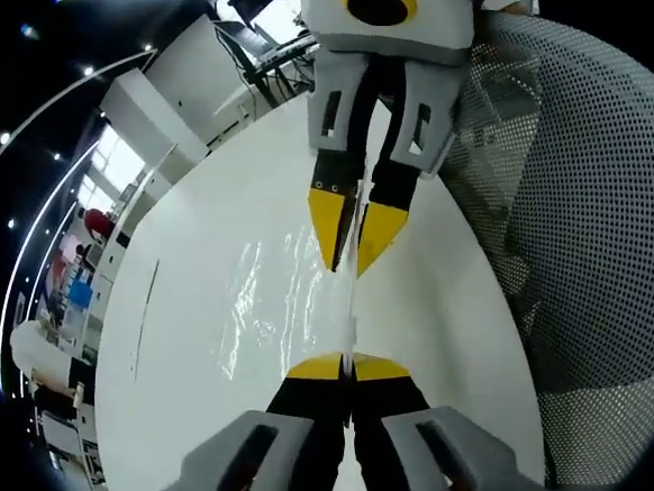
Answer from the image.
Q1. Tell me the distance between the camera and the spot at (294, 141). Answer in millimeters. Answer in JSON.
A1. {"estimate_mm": 424}

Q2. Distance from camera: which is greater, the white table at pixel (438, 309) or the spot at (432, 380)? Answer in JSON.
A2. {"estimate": "white table at pixel (438, 309)"}

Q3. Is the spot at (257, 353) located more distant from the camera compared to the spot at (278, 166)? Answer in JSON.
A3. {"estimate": false}

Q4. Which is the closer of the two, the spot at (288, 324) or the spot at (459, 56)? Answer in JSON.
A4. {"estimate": "spot at (459, 56)"}

